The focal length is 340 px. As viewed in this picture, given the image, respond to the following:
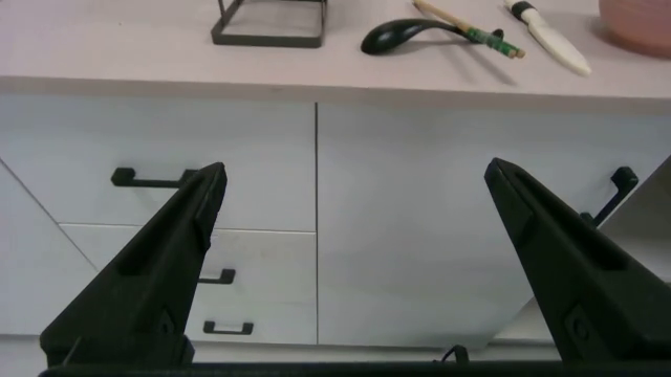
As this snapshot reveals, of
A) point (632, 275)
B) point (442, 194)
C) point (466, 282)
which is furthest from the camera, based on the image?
point (466, 282)

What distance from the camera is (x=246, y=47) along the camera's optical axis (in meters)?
0.358

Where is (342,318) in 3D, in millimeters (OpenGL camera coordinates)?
(19, -252, -683)

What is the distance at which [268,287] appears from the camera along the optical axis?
0.593 m

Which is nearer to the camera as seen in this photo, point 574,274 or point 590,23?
point 574,274

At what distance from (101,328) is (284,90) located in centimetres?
26.8

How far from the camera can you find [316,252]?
20.25 inches

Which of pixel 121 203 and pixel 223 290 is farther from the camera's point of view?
pixel 223 290

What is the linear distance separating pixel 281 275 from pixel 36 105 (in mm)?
379

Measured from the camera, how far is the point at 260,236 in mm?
483

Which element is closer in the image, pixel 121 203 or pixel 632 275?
pixel 632 275

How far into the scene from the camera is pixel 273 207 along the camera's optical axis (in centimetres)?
44.0

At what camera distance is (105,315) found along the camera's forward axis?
0.070 metres

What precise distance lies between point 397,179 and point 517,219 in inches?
11.50

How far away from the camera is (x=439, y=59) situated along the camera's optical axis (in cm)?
35.0

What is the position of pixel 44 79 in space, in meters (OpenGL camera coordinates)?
(-0.262, 0.103, -0.311)

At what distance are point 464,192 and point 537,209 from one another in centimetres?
32.8

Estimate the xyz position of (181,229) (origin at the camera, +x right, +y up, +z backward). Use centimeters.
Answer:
(-4.2, -1.0, -9.5)

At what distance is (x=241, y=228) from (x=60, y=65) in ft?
0.861

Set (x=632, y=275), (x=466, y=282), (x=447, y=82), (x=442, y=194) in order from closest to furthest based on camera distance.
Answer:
(x=632, y=275) < (x=447, y=82) < (x=442, y=194) < (x=466, y=282)

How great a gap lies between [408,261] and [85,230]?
1.563 feet

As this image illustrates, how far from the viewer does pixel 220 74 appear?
0.316m

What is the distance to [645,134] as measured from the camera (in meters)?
0.351
